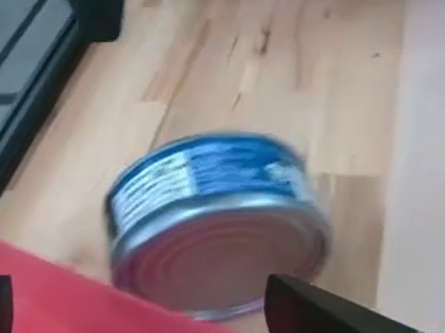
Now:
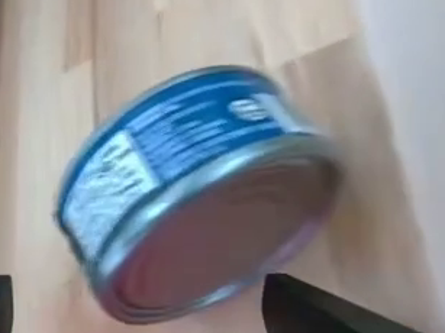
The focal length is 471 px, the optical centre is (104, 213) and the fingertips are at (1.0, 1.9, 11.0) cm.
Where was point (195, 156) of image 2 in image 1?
[231, 185]
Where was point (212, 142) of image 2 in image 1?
[247, 181]
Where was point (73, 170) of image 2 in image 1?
[134, 167]
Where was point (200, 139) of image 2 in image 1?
[239, 175]
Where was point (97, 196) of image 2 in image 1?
[146, 189]
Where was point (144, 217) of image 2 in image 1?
[178, 214]
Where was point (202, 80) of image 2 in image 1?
[256, 140]
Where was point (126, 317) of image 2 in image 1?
[130, 293]
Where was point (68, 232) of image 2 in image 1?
[110, 210]
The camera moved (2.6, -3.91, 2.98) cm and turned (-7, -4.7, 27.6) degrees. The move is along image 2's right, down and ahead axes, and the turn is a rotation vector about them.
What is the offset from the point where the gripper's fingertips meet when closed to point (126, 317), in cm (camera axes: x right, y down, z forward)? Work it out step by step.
Same point in image 1: (130, 293)
Lens distortion: small
Corrected for the turn = (130, 293) rotated by (7, 4.7, -27.6) degrees = (188, 207)
Parallax in y = 207 − 317 = -110 px
Pixels from centre = 207 − 213 = -6 px
Depth = (focal length × move down − pixels from centre × move ahead) ÷ parallax = (471 × (-3.91) − (-6) × 2.98) ÷ (-110) = (-1841.61 − (-17.88)) ÷ (-110) = -1823.73 ÷ (-110) = 16.6 cm
Right of the camera = (x − centre x) × depth ÷ focal length = (126 − 104) × 16.6 ÷ 471 = 0.8 cm
Down from the camera = (y − centre y) × depth ÷ focal length = (317 − 213) × 16.6 ÷ 471 = 3.7 cm
From the fingertips = (right, down, depth) − fingertips = (0.8, 3.7, 16.6) − (1.0, 1.9, 11.0) = (-0.2, 1.8, 5.6) cm
Between the fingers? no
